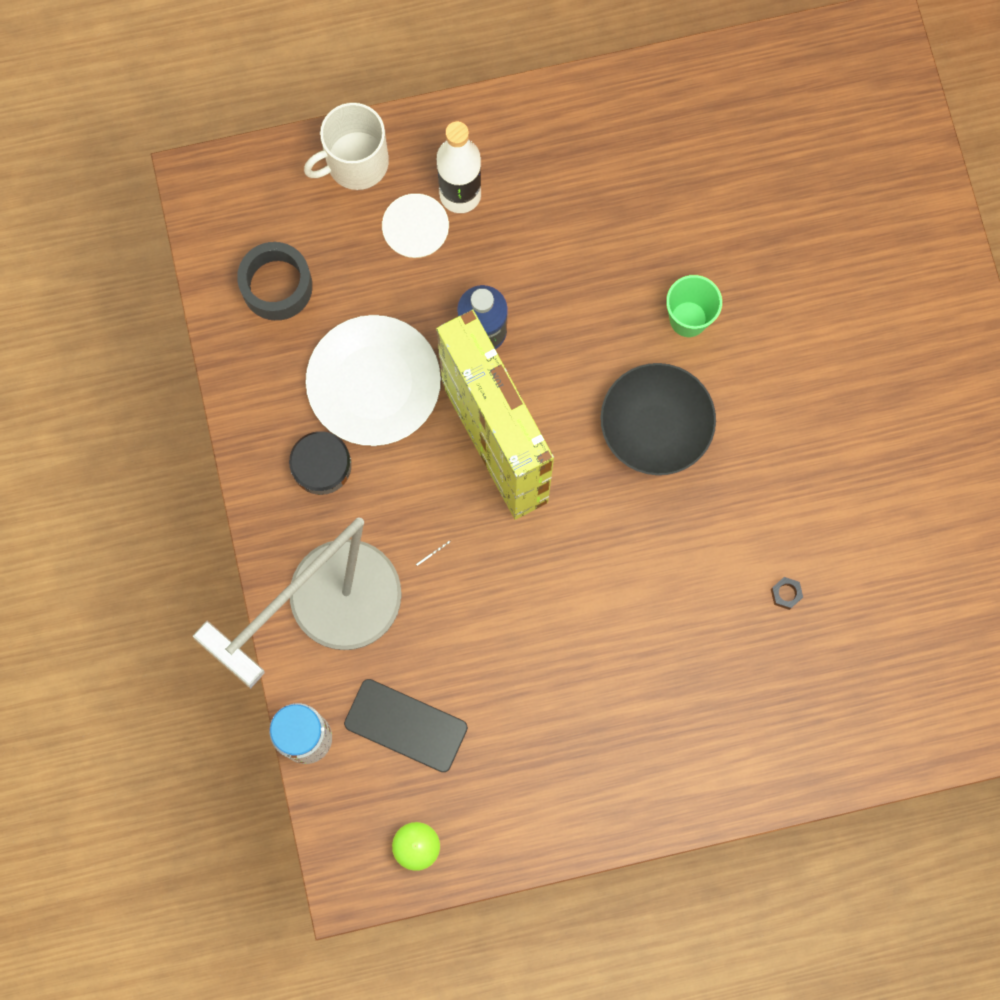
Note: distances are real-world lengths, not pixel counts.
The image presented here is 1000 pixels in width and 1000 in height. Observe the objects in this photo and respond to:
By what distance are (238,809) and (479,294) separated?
1.210 m

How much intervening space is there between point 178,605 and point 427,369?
0.949m

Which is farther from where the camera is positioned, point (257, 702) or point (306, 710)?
point (257, 702)

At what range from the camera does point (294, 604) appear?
8.705 feet

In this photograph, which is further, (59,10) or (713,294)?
(59,10)

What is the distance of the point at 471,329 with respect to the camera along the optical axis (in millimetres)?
2444

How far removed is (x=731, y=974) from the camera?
3.332m

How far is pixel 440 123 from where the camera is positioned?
281.0 centimetres

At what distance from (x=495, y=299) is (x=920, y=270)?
626mm

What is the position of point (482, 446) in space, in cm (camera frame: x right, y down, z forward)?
(-2.4, -7.3, 262.1)

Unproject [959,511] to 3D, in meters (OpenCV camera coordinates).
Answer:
(0.642, 0.016, 2.698)

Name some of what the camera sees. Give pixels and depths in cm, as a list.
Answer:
- bottle (487,311): 261.6 cm
- phone (406,725): 263.1 cm

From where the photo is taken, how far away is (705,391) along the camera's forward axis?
105.34 inches

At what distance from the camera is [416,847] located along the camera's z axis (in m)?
2.549

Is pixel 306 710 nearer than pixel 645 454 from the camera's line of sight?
Yes

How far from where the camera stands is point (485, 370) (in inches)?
95.82

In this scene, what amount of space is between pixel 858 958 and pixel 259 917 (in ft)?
3.411

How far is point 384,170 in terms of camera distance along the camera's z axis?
9.125 ft
